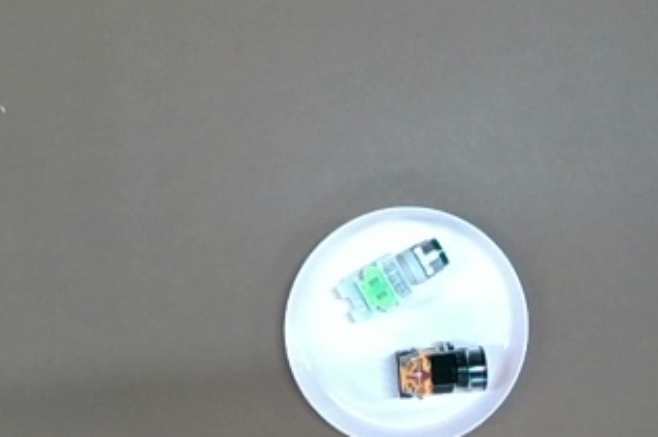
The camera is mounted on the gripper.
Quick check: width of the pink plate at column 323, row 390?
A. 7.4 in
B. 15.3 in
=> A
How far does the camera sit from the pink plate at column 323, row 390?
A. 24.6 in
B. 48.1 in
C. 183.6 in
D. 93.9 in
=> A
